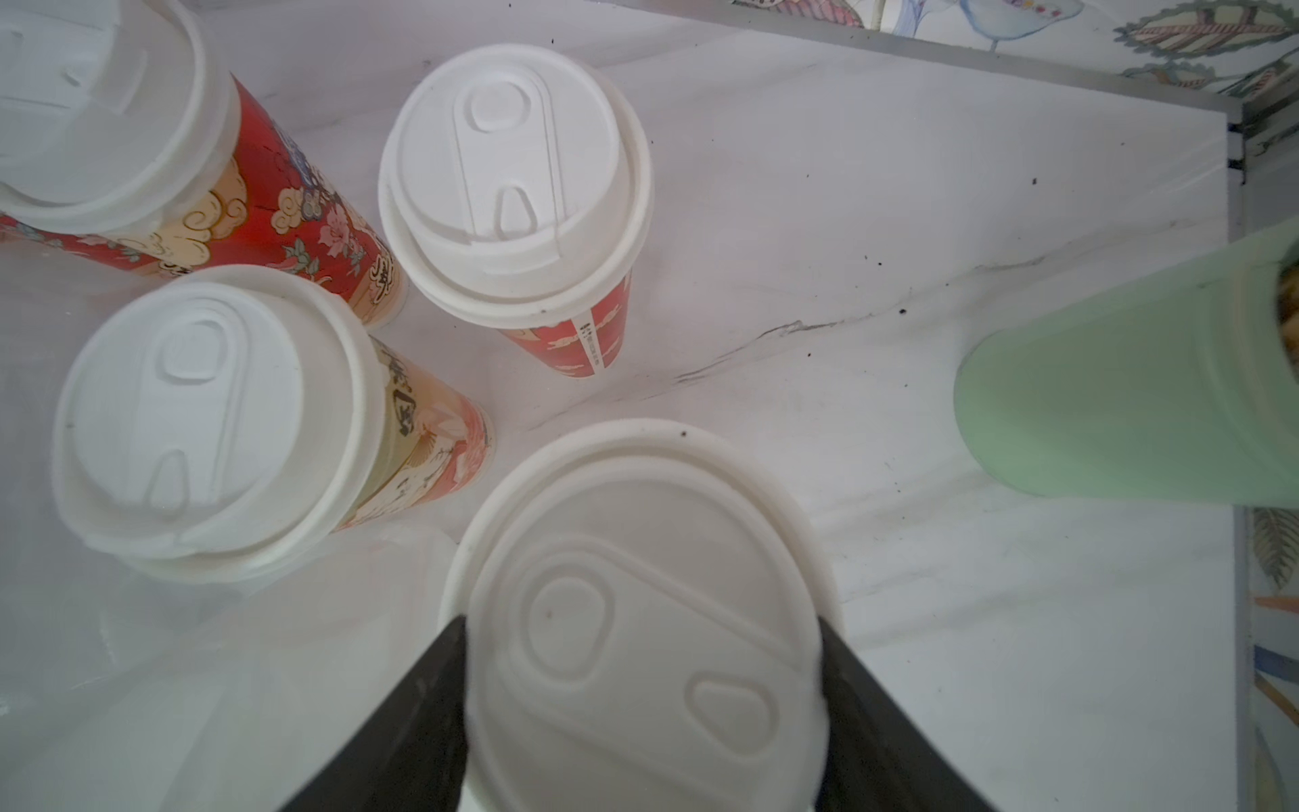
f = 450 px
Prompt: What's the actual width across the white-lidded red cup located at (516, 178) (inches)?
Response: 3.2

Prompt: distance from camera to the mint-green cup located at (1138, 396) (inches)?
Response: 7.7

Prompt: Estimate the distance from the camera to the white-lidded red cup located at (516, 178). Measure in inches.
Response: 5.3

